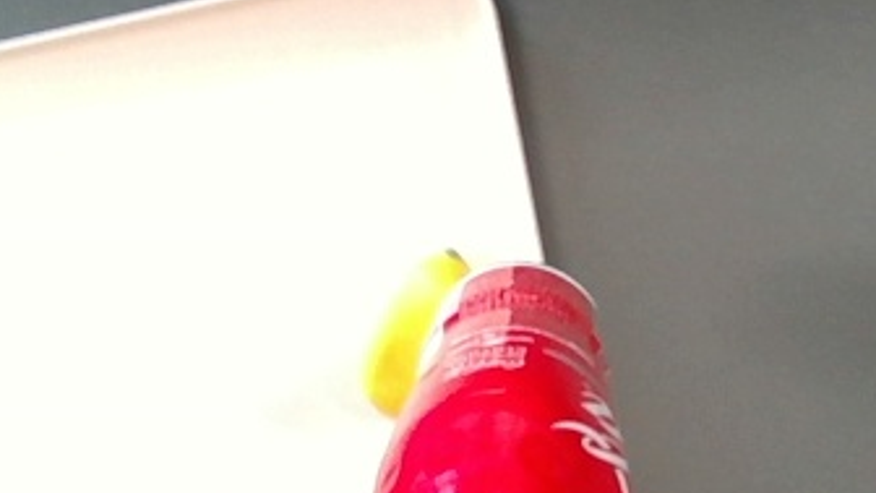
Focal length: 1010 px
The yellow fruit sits 46.8 cm from the camera.
